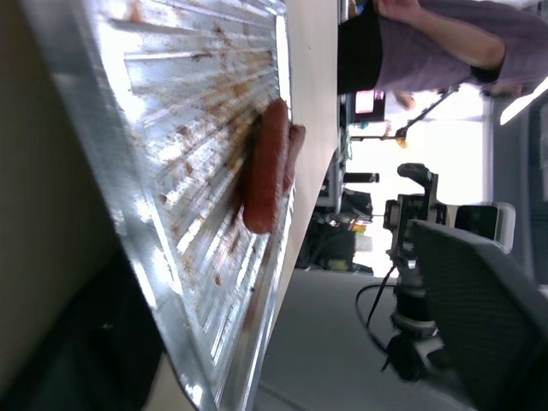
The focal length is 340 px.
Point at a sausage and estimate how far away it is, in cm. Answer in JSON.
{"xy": [265, 179], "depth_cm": 13.8}
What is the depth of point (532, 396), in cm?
6.2
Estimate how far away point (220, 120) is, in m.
0.123
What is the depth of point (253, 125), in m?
0.157
